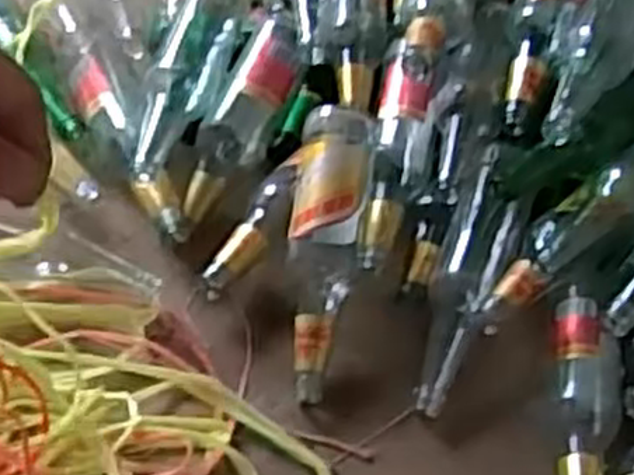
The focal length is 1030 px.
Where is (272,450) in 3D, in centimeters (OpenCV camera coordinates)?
(-3.6, 17.7, 85.8)

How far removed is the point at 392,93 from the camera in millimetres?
1005

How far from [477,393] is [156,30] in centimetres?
51.3

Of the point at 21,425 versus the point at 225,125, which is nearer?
the point at 21,425

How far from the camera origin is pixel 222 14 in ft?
3.62

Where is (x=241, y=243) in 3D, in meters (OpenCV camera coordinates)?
(-0.068, 0.005, 0.945)

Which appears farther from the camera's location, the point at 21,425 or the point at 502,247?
the point at 502,247

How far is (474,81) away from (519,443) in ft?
1.20

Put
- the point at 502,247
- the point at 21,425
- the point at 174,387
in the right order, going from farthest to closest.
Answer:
the point at 502,247 > the point at 174,387 > the point at 21,425

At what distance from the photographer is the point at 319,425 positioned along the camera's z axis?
887 millimetres

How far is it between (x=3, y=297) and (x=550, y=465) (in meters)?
0.49

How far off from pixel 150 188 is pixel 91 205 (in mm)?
79

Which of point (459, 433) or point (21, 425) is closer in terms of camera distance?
point (21, 425)

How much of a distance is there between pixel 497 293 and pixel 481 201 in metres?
0.10

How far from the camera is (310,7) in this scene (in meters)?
1.04

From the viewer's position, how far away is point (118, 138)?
3.387ft

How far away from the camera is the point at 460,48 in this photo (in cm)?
102.8

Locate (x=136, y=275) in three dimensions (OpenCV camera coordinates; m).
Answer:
(-0.158, 0.033, 0.921)

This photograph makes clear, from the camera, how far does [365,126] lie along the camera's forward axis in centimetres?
97.1

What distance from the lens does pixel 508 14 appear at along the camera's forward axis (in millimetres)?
1037

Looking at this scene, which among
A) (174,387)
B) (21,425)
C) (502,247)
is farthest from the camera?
(502,247)

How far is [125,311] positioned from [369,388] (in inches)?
8.83

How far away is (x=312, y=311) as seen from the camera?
35.63 inches
